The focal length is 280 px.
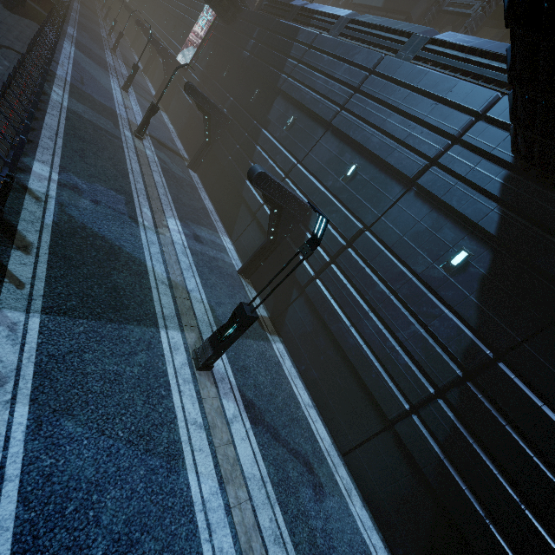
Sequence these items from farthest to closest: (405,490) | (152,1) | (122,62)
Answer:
(152,1)
(122,62)
(405,490)

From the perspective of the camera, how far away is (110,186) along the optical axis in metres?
12.0

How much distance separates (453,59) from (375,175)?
5479 millimetres

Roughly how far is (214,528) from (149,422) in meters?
2.47

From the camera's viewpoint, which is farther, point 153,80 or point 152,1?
point 152,1

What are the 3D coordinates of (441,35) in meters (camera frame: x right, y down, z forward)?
(6.98, -10.26, 11.79)

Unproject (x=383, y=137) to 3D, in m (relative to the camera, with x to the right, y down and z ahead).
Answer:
(4.44, -5.85, 11.59)

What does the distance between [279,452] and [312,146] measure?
1369 cm

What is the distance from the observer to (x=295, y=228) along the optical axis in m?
13.6

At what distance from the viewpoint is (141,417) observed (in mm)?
6125

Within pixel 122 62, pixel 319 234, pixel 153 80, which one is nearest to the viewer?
pixel 319 234

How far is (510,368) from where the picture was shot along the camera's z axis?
300 inches

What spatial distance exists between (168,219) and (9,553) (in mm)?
11896

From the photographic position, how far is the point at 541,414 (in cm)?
674

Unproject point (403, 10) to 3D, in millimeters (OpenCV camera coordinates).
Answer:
(11310, -23903, 24875)

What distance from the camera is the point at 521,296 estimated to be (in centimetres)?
768

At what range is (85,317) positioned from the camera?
22.6ft

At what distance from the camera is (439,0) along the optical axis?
2372 cm

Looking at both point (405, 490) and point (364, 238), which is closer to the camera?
point (405, 490)

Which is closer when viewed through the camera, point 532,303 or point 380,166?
point 532,303

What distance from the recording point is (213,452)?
671 cm

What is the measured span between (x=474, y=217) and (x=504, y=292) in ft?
8.09

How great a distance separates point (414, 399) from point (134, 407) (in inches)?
307
